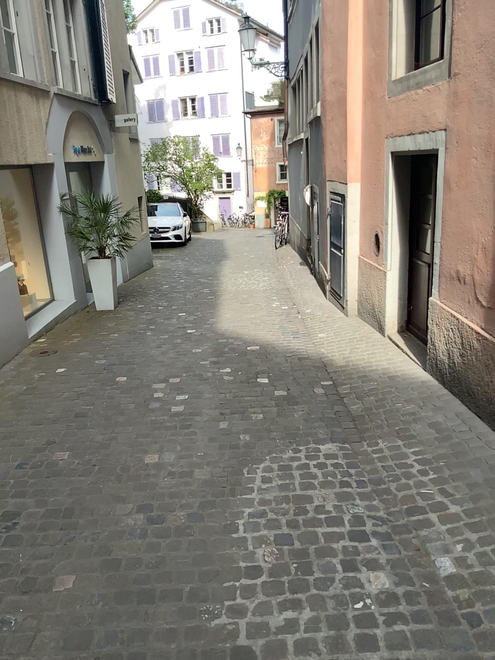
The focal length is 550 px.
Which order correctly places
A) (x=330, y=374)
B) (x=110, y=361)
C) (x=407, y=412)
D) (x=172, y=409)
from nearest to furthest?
1. (x=407, y=412)
2. (x=172, y=409)
3. (x=330, y=374)
4. (x=110, y=361)

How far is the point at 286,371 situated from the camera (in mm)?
4602

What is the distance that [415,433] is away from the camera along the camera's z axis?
3305mm

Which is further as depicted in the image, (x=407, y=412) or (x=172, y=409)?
(x=172, y=409)

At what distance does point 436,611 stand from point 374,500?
2.36 feet

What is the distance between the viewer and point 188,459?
3189 millimetres

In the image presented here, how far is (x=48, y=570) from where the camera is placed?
7.54 ft

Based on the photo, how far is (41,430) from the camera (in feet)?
11.8

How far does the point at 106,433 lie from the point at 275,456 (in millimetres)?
1140

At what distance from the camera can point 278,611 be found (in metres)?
2.05

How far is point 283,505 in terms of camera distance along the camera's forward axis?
2.70 metres

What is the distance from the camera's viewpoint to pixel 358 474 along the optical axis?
2945 mm

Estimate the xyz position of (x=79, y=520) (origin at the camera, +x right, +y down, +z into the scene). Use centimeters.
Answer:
(-80, 95, 262)

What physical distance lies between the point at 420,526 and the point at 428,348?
191cm

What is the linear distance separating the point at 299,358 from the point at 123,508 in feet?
8.27

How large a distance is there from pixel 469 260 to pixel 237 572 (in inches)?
90.4

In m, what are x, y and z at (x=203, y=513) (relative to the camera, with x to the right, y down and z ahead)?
(-0.21, 0.92, 2.66)

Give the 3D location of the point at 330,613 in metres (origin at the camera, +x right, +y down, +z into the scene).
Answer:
(0.31, 1.07, 2.02)

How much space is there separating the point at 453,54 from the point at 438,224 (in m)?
1.05

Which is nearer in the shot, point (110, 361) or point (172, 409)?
point (172, 409)

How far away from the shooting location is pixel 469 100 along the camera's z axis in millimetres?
3197

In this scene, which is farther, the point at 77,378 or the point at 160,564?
the point at 77,378

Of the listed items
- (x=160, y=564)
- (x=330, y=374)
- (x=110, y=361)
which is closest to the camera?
(x=160, y=564)
